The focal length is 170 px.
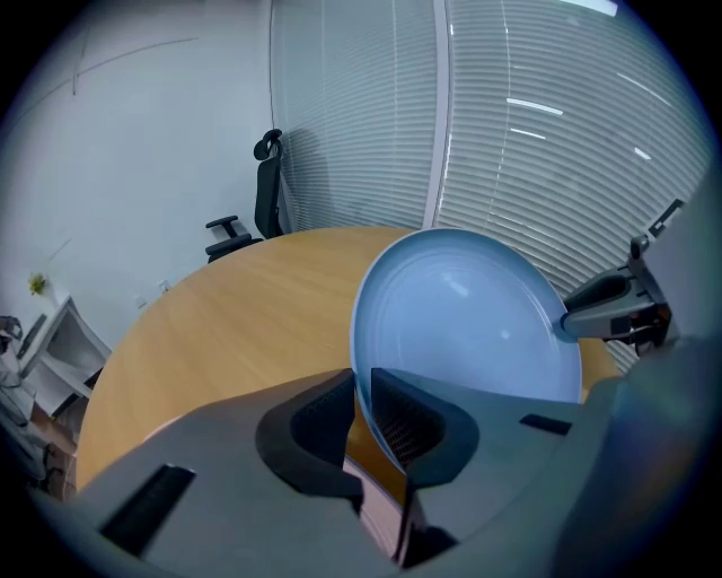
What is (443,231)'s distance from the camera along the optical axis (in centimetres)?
16.6

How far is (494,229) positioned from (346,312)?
0.491 meters

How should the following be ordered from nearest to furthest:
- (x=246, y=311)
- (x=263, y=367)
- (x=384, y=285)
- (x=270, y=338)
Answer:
(x=384, y=285) → (x=263, y=367) → (x=270, y=338) → (x=246, y=311)

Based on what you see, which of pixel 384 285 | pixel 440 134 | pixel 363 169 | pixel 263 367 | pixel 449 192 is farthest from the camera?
pixel 363 169

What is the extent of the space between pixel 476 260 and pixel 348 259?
26.1 centimetres

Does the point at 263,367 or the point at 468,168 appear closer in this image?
the point at 263,367

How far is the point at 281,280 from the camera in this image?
0.313 metres

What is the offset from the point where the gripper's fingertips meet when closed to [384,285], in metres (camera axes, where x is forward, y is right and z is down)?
(0.042, 0.011, -0.055)

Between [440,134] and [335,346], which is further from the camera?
[440,134]

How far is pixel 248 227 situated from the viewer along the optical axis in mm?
1262

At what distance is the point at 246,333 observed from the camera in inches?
8.39

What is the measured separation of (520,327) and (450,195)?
0.476 metres

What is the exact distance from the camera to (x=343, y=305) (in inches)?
10.32

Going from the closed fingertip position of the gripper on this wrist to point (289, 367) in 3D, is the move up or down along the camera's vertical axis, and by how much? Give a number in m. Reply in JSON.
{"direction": "down", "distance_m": 0.040}

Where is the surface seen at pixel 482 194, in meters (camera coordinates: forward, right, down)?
(0.400, 0.344, -0.267)

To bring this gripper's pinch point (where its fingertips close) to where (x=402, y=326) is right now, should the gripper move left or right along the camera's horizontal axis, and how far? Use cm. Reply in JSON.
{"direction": "right", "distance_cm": 2.6}

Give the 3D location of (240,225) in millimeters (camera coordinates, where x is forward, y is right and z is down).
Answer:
(1208, -1018, -517)

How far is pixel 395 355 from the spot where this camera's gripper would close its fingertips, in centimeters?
2.9

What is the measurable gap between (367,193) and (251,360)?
28.42 inches

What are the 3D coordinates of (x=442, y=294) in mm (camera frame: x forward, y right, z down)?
(161, 80, 7)

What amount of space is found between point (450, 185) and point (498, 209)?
15.9 cm

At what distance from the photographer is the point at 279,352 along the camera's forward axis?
0.194 meters

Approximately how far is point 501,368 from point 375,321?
0.441 ft

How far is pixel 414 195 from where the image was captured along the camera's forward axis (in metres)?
0.545

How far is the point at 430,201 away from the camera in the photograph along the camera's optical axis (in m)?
0.493

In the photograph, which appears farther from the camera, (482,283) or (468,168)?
(468,168)

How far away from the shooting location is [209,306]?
250 mm
